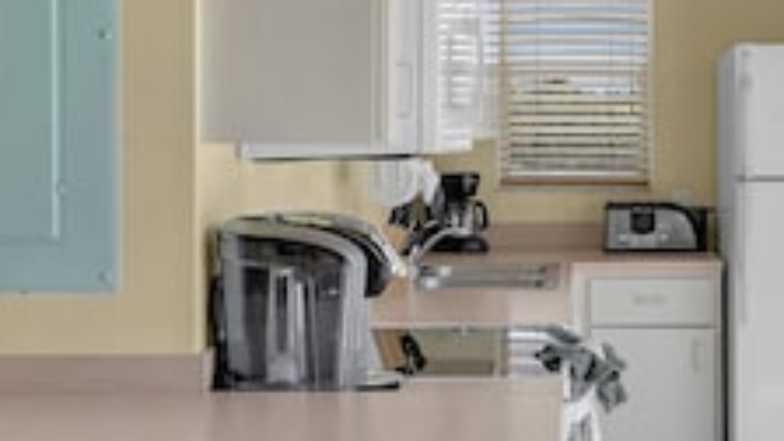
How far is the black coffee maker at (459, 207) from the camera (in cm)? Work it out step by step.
Edges: (459, 170), (459, 253)
True size ≈ 30.8 cm
Size in the image = 253 − 170 = 83 px
Focal length ≈ 1550 px
Distance from the camera = focal length × true size / size in the image = 1550 × 30.8 / 83 = 575.2 cm
